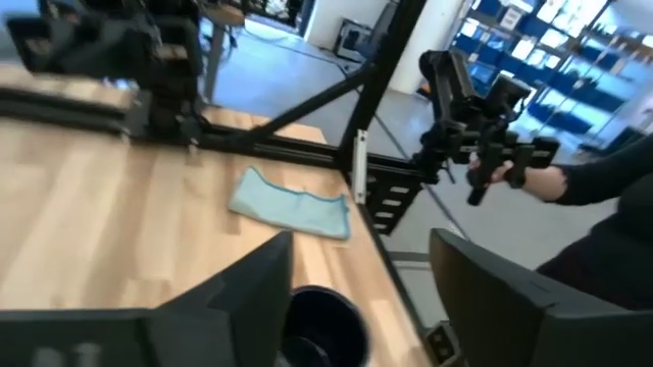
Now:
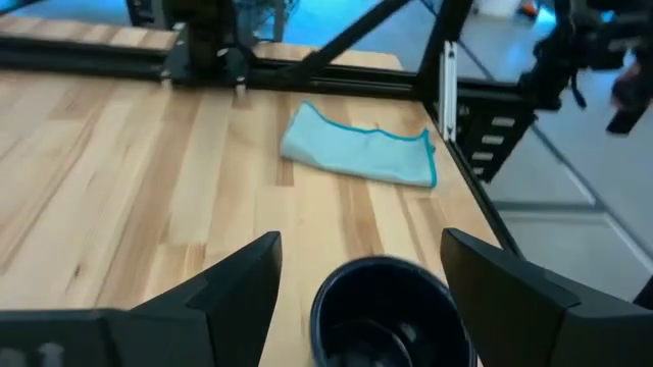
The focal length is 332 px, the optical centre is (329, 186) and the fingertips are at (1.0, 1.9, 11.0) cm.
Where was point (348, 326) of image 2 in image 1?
[290, 340]
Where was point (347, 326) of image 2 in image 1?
[289, 340]
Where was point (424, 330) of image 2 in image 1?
[340, 342]
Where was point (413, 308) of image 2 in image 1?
[333, 328]
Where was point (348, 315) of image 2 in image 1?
[289, 332]
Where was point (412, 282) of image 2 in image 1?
[335, 307]
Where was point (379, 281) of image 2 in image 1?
[312, 304]
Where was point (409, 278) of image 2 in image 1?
[333, 304]
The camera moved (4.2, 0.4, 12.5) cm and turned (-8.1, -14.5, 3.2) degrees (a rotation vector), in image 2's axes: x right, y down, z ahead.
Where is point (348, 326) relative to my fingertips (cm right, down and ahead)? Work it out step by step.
In image 1: (290, 340)
Lens distortion: small
Corrected for the turn = (290, 340) rotated by (8.1, 14.5, -3.2) degrees = (381, 286)
Disparity in y = 286 − 326 = -40 px
Pixels from centre = 286 − 186 = 100 px
Depth = (focal length × move down − pixels from centre × move ahead) / disparity = (332 × 0.4 − 100 × 12.5) / (-40) = (132.8 − 1250) / (-40) = -1117.2 / (-40) = 27.9 cm
Right of the camera = (x − centre x) × depth / focal length = (348 − 329) × 27.9 / 332 = 1.6 cm
Down from the camera = (y − centre y) × depth / focal length = (326 − 186) × 27.9 / 332 = 11.8 cm
Offset = (right, down, depth) − fingertips = (1.6, 11.8, 27.9) − (1.0, 1.9, 11.0) = (0.6, 9.9, 16.9) cm
Between the fingers? no
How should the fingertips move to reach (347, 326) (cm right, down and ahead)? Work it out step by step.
In image 1: (289, 340)
Lens distortion: small
Corrected for the turn = (289, 340) rotated by (8.1, 14.5, -3.2) degrees = (380, 286)
Disparity in y = 286 − 326 = -40 px
Pixels from centre = 286 − 186 = 100 px
Depth = (focal length × move down − pixels from centre × move ahead) / disparity = (332 × 0.4 − 100 × 12.5) / (-40) = (132.8 − 1250) / (-40) = -1117.2 / (-40) = 27.9 cm
Right of the camera = (x − centre x) × depth / focal length = (347 − 329) × 27.9 / 332 = 1.5 cm
Down from the camera = (y − centre y) × depth / focal length = (326 − 186) × 27.9 / 332 = 11.8 cm
Offset = (right, down, depth) − fingertips = (1.5, 11.8, 27.9) − (1.0, 1.9, 11.0) = (0.5, 9.9, 16.9) cm
Between the fingers? no
